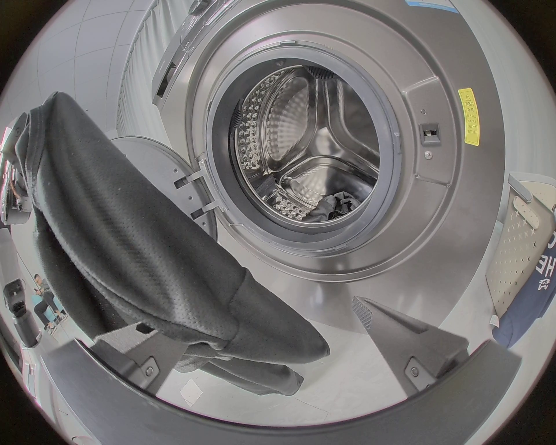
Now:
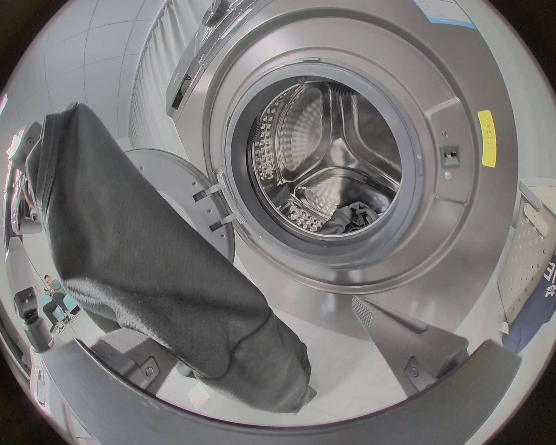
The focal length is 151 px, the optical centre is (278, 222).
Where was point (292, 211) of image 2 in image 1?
[277, 201]
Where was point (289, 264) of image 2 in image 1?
[271, 252]
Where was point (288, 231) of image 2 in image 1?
[270, 219]
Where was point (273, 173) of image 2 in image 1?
[259, 163]
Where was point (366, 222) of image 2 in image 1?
[349, 211]
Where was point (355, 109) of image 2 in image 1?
[341, 99]
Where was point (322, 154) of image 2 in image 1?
[307, 143]
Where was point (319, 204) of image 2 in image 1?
[305, 195]
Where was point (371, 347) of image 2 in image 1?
[357, 339]
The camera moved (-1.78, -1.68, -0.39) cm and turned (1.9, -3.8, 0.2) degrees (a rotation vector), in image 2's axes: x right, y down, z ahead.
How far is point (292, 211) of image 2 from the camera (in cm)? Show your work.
Match in image 1: (277, 201)
Lens distortion: small
Corrected for the turn = (277, 201) rotated by (-1.9, 3.8, -0.2) degrees = (287, 206)
Disparity in x = 287 - 292 = -5 px, too small to triangulate
Estimated depth ~ 55.9 cm
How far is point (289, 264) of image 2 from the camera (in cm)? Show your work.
Match in image 1: (271, 252)
Lens distortion: small
Corrected for the turn = (271, 252) rotated by (-1.9, 3.8, -0.2) degrees = (281, 257)
Disparity in x = 281 - 289 = -8 px, too small to triangulate
Estimated depth ~ 33.8 cm
